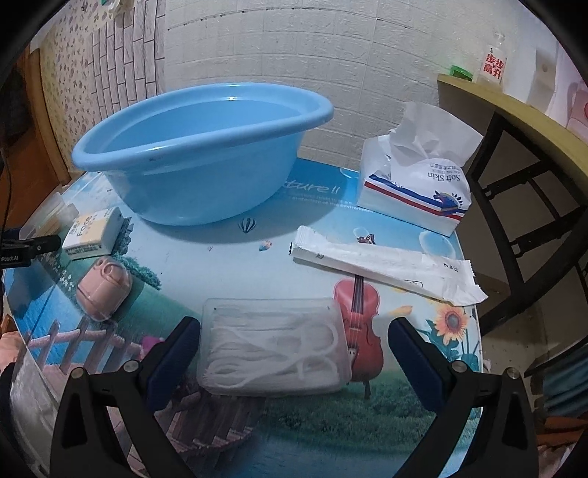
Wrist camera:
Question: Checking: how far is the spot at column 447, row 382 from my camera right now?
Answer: The camera is 5.6 centimeters from the spot at column 447, row 382.

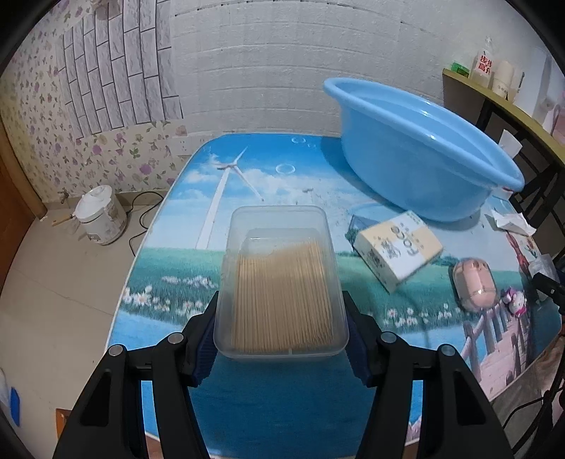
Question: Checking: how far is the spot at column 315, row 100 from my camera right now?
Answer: The camera is 58.5 centimeters from the spot at column 315, row 100.

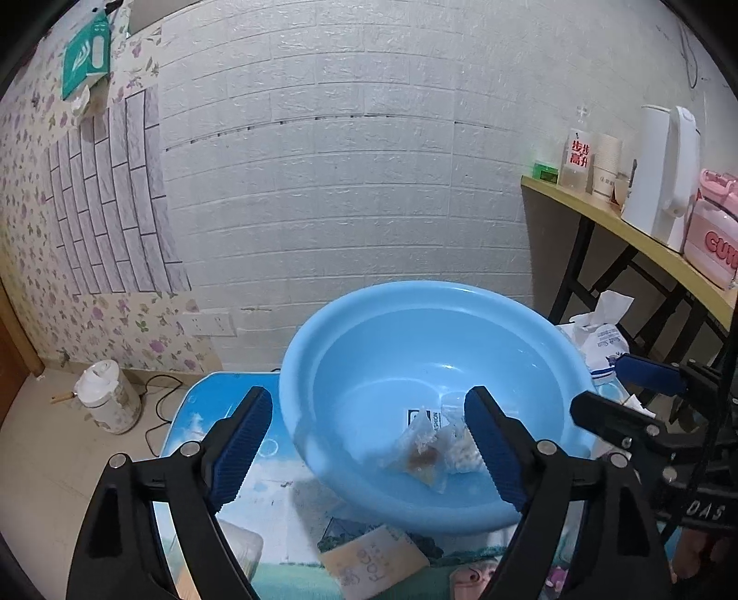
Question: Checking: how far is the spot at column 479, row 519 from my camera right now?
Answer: The camera is 10.5 centimeters from the spot at column 479, row 519.

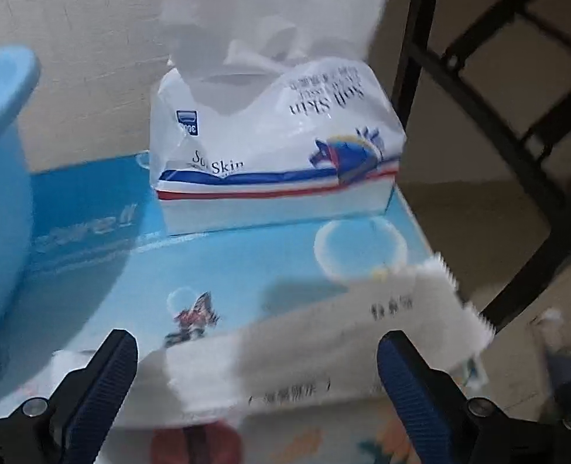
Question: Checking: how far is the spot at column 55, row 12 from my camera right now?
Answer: The camera is 41.6 centimeters from the spot at column 55, row 12.

